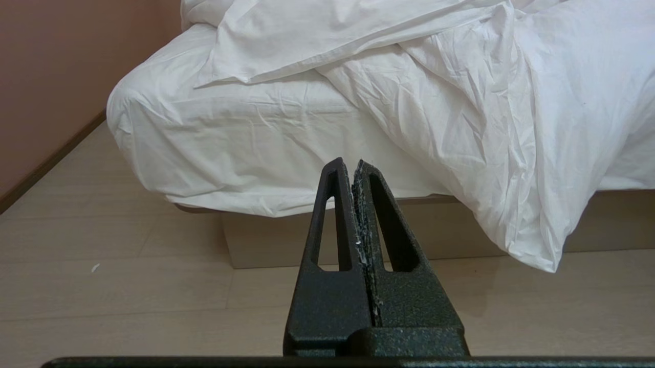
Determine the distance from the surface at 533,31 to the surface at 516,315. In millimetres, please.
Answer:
The distance is about 682 millimetres.
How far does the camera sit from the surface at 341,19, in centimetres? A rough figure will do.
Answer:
The depth is 59 centimetres.
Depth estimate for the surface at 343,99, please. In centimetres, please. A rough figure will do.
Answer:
Maybe 63 centimetres.
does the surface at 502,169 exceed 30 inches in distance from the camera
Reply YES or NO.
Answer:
NO
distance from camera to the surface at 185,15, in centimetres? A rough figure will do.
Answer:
Somewhere near 106 centimetres.
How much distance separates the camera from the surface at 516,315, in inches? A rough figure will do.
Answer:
The depth is 33 inches.
